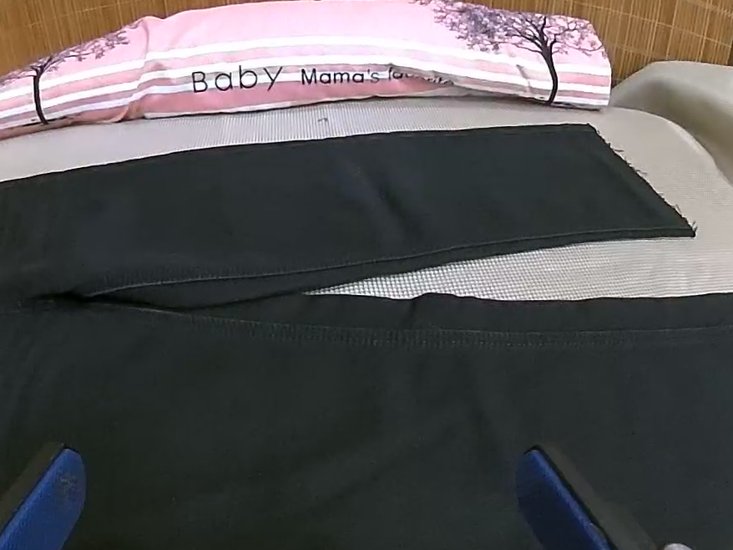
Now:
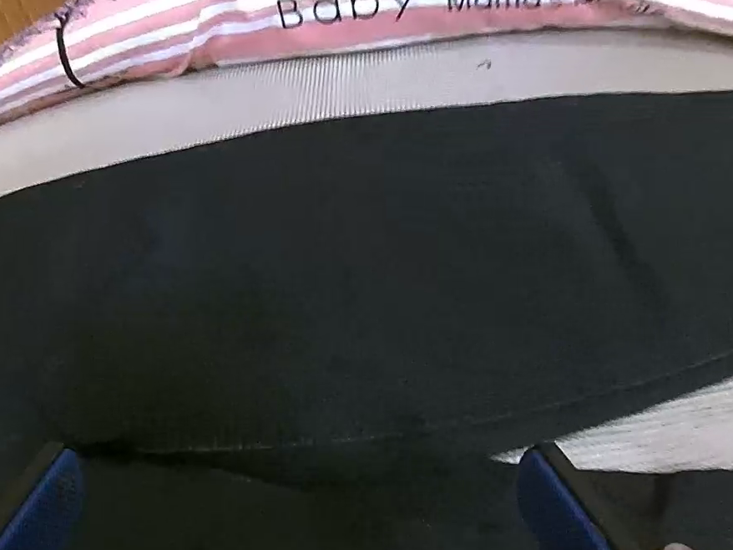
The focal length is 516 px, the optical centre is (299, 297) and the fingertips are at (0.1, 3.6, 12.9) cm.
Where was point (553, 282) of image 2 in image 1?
[346, 219]
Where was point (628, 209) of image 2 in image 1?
[401, 186]
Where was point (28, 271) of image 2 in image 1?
[7, 225]
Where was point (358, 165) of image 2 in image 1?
[234, 168]
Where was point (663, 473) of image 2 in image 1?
[414, 298]
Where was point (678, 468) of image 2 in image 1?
[427, 298]
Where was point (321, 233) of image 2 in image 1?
[209, 199]
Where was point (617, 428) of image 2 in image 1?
[383, 279]
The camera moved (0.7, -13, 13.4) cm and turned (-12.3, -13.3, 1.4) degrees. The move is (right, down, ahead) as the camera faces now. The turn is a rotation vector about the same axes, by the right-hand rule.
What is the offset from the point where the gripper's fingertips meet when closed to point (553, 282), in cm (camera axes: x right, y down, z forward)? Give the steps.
Match in image 1: (346, 219)
Lens distortion: noticeable, but triangulation still works here
Without the rotation = (346, 219) rotated by (12.3, 13.3, -1.4) degrees = (475, 89)
Parallax in y = 89 - 282 = -193 px
Pixels from centre = 89 - 297 = -208 px
Depth = (focal length · move down - pixels from centre · move ahead) / parallax = (516 · (-13) - (-208) · 13.4) / (-193) = (-6708 - (-2787.2)) / (-193) = -3920.8 / (-193) = 20.3 cm
Right of the camera ≈ 10.9 cm
Down from the camera ≈ -0.7 cm
Offset = (right, down, depth) - fingertips = (10.9, -0.7, 20.3) - (0.1, 3.6, 12.9) = (10.8, -4.3, 7.4) cm
Would the fingertips close on that exact spot? no
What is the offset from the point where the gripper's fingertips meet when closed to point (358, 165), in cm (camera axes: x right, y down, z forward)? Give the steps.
Match in image 1: (234, 168)
Lens distortion: small
Without the rotation = (234, 168) rotated by (12.3, 13.3, -1.4) degrees = (350, 42)
Parallax in y = 42 - 165 = -123 px
Pixels from centre = 42 - 297 = -255 px
Depth = (focal length · move down - pixels from centre · move ahead) / parallax = (516 · (-13) - (-255) · 13.4) / (-123) = (-6708 - (-3417)) / (-123) = -3291 / (-123) = 26.8 cm
Right of the camera ≈ 3.2 cm
Down from the camera ≈ -7.0 cm
Offset = (right, down, depth) - fingertips = (3.2, -7.0, 26.8) - (0.1, 3.6, 12.9) = (3.1, -10.6, 13.9) cm
Would the fingertips close on that exact spot? no
